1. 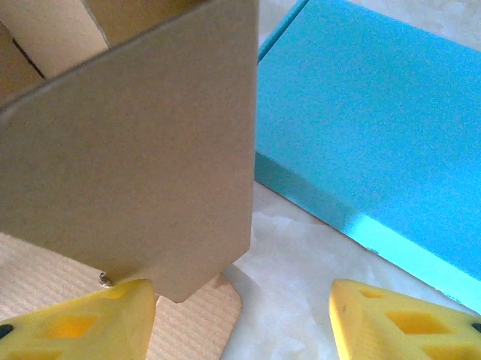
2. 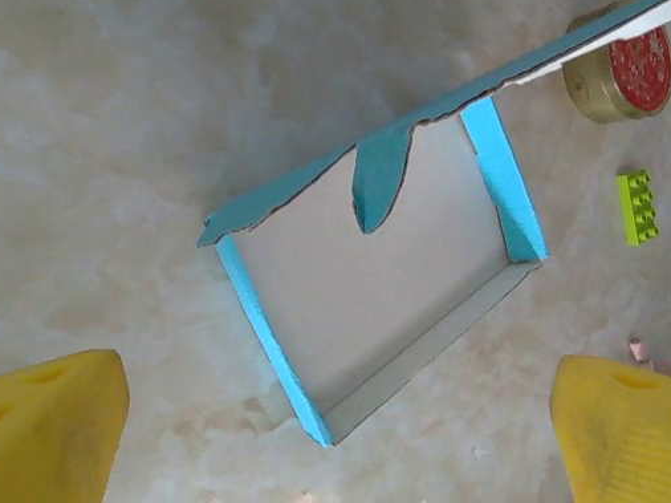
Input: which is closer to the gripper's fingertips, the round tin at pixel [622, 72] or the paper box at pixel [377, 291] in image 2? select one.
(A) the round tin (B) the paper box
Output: (B)
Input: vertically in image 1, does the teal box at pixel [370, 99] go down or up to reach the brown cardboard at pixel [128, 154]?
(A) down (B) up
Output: (A)
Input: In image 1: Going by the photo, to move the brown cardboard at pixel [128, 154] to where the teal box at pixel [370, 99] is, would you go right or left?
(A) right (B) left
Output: (A)
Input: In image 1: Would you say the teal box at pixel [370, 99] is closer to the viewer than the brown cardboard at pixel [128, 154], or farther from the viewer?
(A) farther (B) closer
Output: (A)
